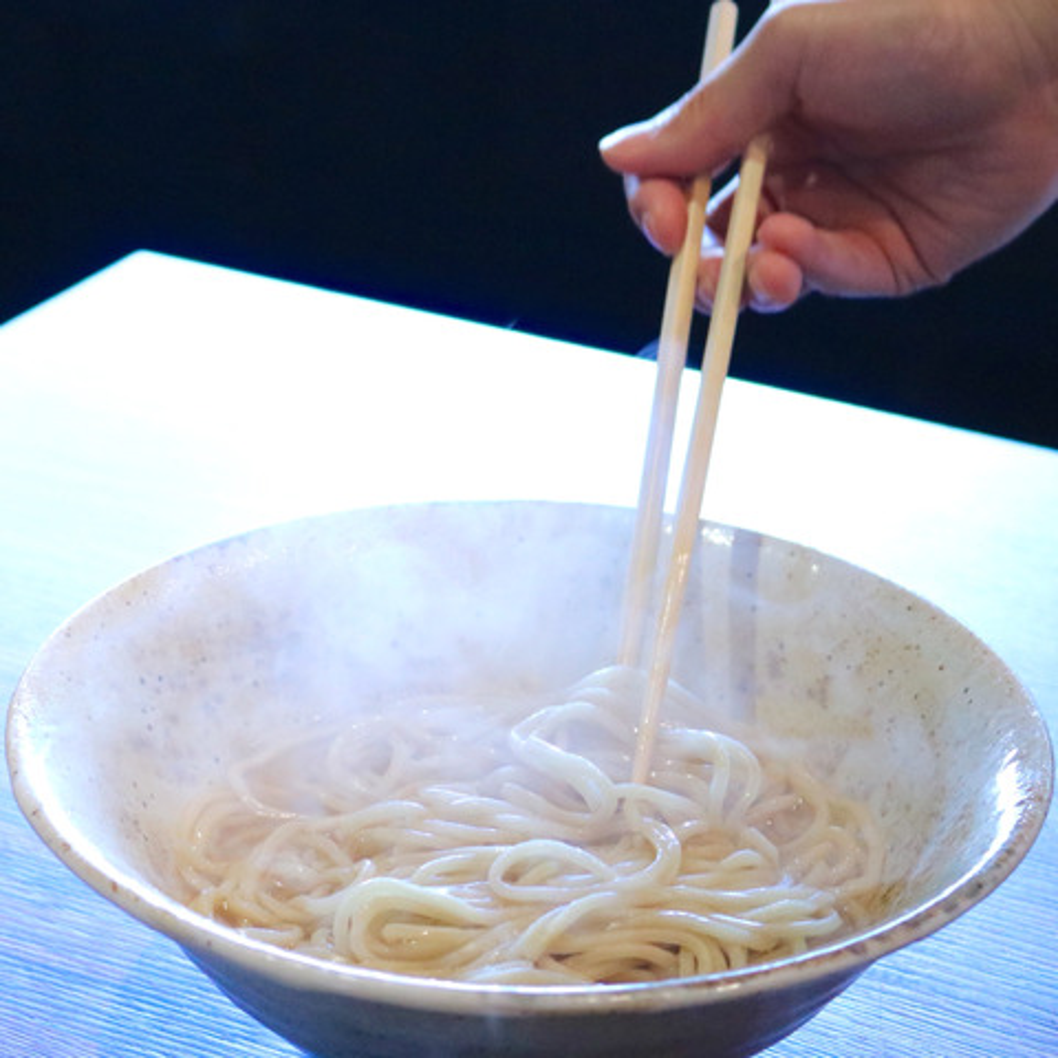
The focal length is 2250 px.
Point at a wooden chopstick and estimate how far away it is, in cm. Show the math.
Position in the image: (699, 441)
Endpoints: (638, 781), (757, 137)
Apparent size = √((757 - 638)² + (781 - 137)²) = 655 px
Physical size ≈ 14.5 cm
Depth = focal length × physical size / apparent size = 2250 × 14.5 / 655 = 49.8 cm
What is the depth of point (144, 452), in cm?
68.2
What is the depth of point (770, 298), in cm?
55.7
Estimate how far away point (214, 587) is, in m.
0.479
